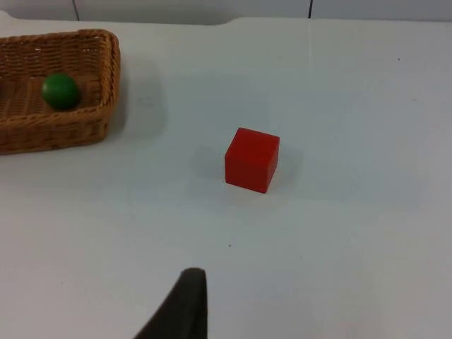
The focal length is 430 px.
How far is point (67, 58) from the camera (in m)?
0.614
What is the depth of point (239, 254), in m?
0.439
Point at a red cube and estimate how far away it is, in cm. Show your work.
Position in the image: (251, 159)
Edges: (243, 188), (258, 131)
Size in the image = √((258 − 243)² + (188 − 131)²) = 59 px
True size ≈ 6.7 cm
Distance from the camera = focal length × true size ÷ size in the image = 430 × 6.7 ÷ 59 = 48.8 cm
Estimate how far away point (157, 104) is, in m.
0.595
